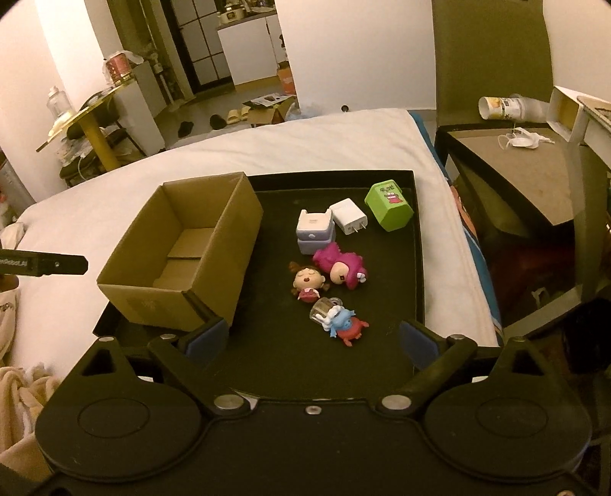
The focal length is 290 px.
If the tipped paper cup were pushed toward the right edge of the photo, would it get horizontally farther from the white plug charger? yes
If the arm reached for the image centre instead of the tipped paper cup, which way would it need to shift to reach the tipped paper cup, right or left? right
